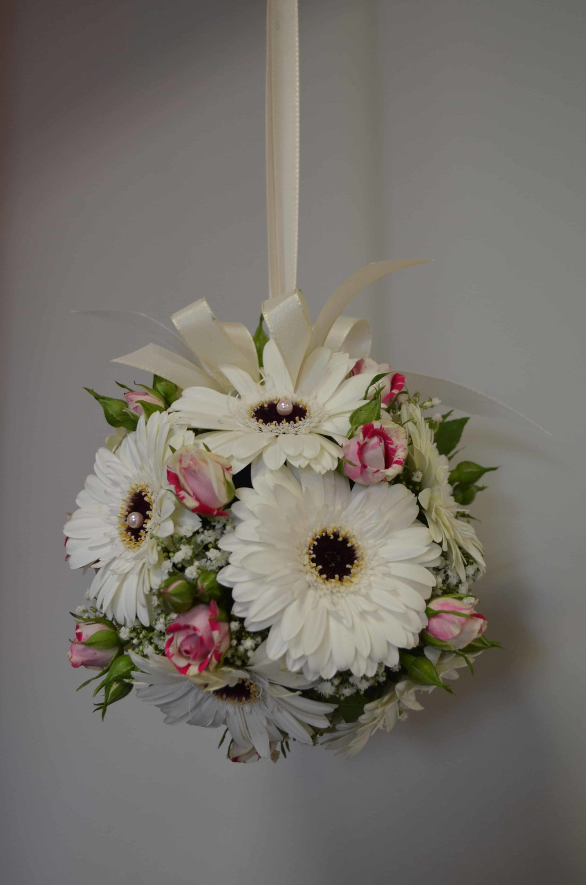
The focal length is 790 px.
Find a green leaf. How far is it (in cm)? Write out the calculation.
Position in the image: (115, 411)
Edges: (84, 388), (135, 427)
Size in pixels = √((135 − 84)² + (427 − 388)²) = 64 px
Real size ≈ 3.3 cm
Depth = focal length × real size / size in pixels = 790 × 3.3 / 64 = 40.7 cm
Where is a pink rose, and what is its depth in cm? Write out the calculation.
Position in the image: (197, 640)
Edges: (179, 671), (217, 603)
Size in pixels = √((217 − 179)² + (671 − 603)²) = 78 px
Real size ≈ 3.1 cm
Depth = focal length × real size / size in pixels = 790 × 3.1 / 78 = 31.4 cm
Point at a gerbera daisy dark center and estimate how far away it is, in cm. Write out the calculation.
Position in the image: (135, 507)
Edges: (129, 546), (141, 486)
Size in pixels = √((141 − 129)² + (546 − 486)²) = 61 px
Real size ≈ 2.8 cm
Depth = focal length × real size / size in pixels = 790 × 2.8 / 61 = 36.3 cm
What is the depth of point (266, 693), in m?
0.353
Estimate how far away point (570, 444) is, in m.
0.500
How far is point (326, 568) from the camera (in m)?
0.340
